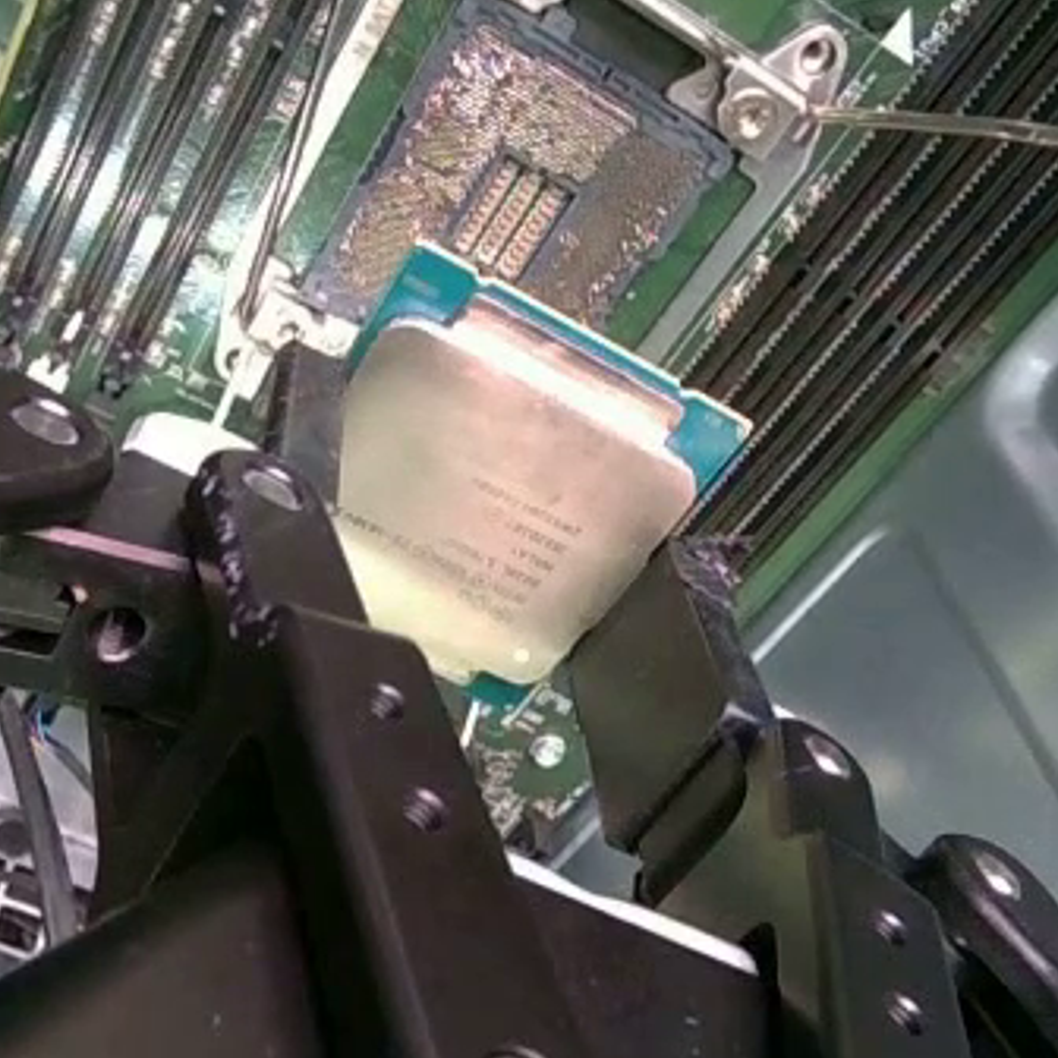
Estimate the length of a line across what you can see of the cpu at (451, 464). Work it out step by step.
Physical size ≈ 4.2 cm
Edges: (342, 403), (641, 572)
Apparent size = √((641 − 342)² + (572 − 403)²) = 343 px
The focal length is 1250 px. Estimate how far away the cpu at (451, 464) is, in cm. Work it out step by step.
Depth = focal length × physical size ÷ apparent size = 1250 × 4.2 ÷ 343 = 15.3 cm
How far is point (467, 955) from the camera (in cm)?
6.8
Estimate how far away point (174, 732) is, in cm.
11.0
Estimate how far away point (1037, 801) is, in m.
0.179
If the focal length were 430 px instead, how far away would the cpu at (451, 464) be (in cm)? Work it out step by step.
Depth = focal length × physical size ÷ apparent size = 430 × 4.2 ÷ 343 = 5.3 cm
